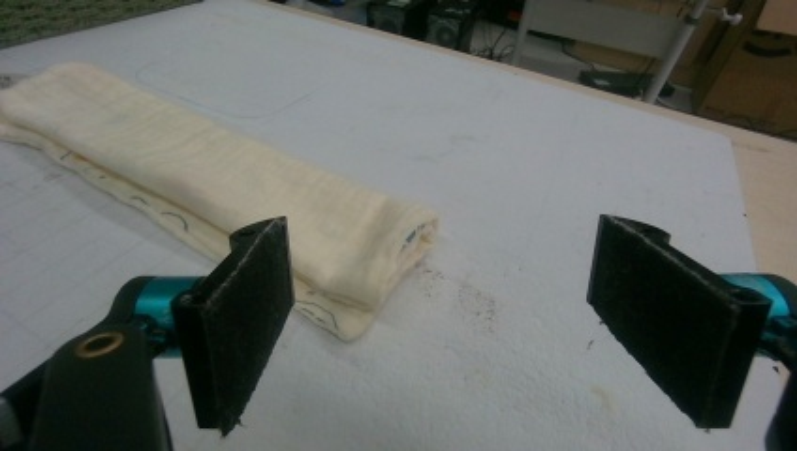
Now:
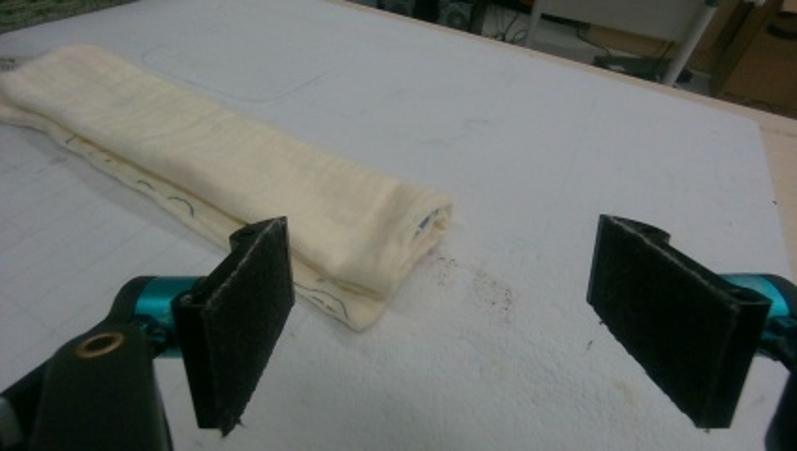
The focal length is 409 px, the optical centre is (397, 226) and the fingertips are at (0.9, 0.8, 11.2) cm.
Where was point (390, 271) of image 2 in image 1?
[378, 283]
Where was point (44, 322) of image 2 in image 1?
[39, 336]
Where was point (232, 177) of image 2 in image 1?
[225, 193]
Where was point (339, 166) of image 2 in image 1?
[329, 182]
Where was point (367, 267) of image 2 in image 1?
[356, 280]
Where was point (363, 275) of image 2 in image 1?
[352, 287]
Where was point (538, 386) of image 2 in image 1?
[520, 392]
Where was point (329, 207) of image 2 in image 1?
[320, 222]
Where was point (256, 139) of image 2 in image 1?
[249, 156]
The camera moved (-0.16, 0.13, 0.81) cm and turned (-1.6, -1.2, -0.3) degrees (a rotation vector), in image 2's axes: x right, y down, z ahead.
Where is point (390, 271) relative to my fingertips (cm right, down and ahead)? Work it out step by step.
Same point in image 1: (378, 283)
Lens distortion: small
Without the rotation = (378, 283) rotated by (1.6, 1.2, 0.3) degrees = (386, 271)
Parallax in x = 386 − 390 = -4 px, too small to triangulate
Estimated depth ≈ 16.7 cm
Right of the camera = (x − centre x) × depth / focal length = (390 − 397) × 16.7 / 409 = -0.3 cm
Down from the camera = (y − centre y) × depth / focal length = (271 − 226) × 16.7 / 409 = 1.8 cm
Offset = (right, down, depth) − fingertips = (-0.3, 1.8, 16.7) − (0.9, 0.8, 11.2) = (-1.2, 1.0, 5.5) cm
Between the fingers? no
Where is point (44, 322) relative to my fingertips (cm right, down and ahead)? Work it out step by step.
Same point in image 1: (39, 336)
Lens distortion: small, but the parallax is too slight for a reliable depth
Estimated depth ≈ 16.3 cm
Right of the camera ≈ -14.2 cm
Down from the camera ≈ 3.9 cm
Offset = (right, down, depth) − fingertips = (-14.2, 3.9, 16.3) − (0.9, 0.8, 11.2) = (-15.1, 3.1, 5.1) cm
Between the fingers? no
